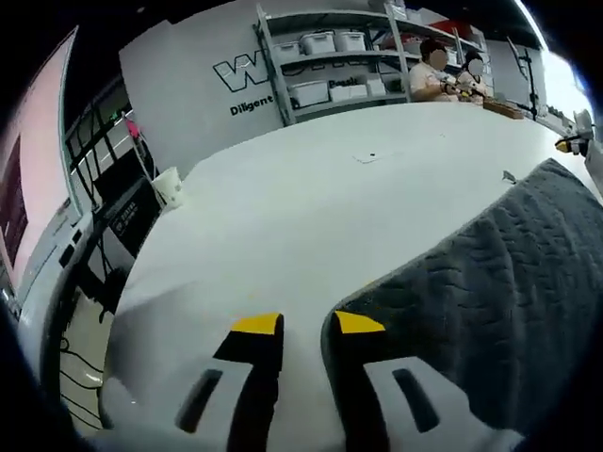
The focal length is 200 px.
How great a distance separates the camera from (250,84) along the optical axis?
1.90 meters

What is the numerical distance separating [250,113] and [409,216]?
8.125ft

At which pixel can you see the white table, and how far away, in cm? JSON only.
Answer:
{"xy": [301, 207], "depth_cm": 25.1}

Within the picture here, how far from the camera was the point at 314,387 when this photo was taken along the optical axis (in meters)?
0.09

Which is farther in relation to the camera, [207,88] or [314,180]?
[207,88]

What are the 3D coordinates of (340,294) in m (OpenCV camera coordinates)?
(0.027, 0.052, 0.144)

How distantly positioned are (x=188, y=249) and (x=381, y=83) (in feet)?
9.06

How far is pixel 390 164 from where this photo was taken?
11.41 inches

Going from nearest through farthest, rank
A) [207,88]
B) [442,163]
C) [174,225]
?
[442,163], [174,225], [207,88]

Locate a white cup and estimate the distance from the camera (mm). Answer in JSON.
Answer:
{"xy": [170, 185], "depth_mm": 373}

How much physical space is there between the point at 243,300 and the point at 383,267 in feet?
0.40

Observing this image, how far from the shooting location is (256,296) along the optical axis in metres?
0.16

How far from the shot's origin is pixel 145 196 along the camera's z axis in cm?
174.7

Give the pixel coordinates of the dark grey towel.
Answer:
[490, 292]

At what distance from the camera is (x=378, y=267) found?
154mm

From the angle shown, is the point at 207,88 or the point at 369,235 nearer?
the point at 369,235

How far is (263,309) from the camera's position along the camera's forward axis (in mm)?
150

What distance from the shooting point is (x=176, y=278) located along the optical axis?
204 mm

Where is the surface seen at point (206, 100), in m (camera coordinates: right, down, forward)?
(-1.174, -1.491, 1.811)

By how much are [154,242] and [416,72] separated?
1875 millimetres
